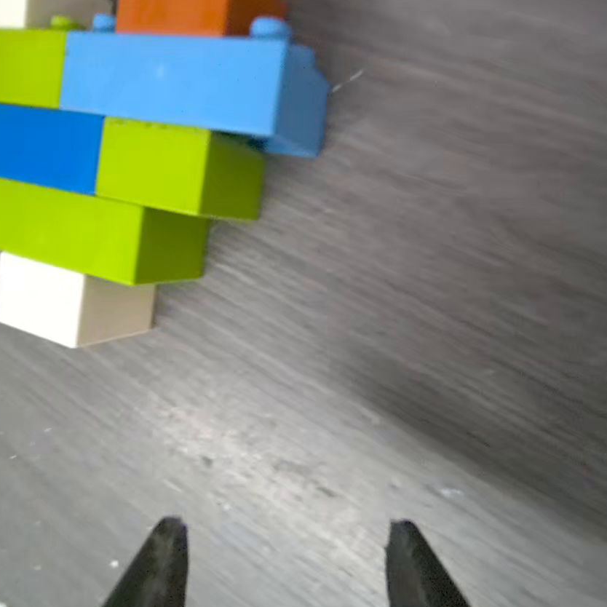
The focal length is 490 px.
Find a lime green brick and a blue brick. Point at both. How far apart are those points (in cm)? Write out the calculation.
Lime green brick: pixel (130, 244), depth ≈ 12.3 cm
Blue brick: pixel (28, 144), depth ≈ 13.1 cm
Difference in the image plane ≈ 4.0 cm
Depth difference = 13.1 − 12.3 = 0.8 cm
Straight-line distance = √(difference in the image plane² + depth difference²) = √(4.0² + 0.8²) = 4.1 cm
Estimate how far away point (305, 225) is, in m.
0.139
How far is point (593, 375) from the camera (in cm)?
11.3
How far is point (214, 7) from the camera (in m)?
0.111
